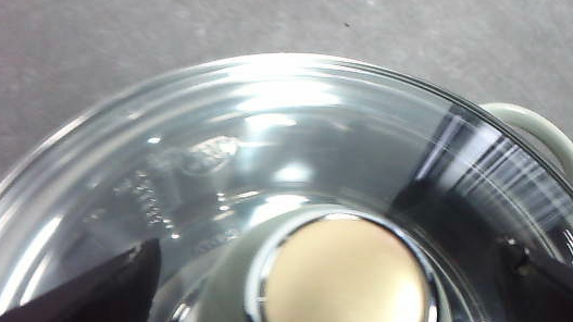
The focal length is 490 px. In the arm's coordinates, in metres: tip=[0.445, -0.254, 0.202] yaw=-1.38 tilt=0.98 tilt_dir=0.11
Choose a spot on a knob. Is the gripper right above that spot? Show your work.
Knob: pixel (348, 300)
Where the gripper would land: (328, 252)
Gap right in the image ≈ 0.004 m
Gap up in the image ≈ -0.016 m
Image right, in the arm's axes = (cos(yaw), sin(yaw)) = (cos(-1.38), sin(-1.38)) = (0.190, -0.982)
Image up, in the arm's axes = (-sin(yaw), cos(yaw)) = (0.982, 0.190)
Move = gap right * image right + gap up * image up = 0.004 * (0.190, -0.982) + (-0.016) * (0.982, 0.190) = (-0.015, -0.007) m
New position = tip + move = (0.445, -0.254) + (-0.015, -0.007) = (0.430, -0.261) m
Distance to move = sqrt((-0.015)^2 + (-0.007)^2) = 0.017 m
Lined up (within 0.02 m)? 0.017 < 0.02, so yes
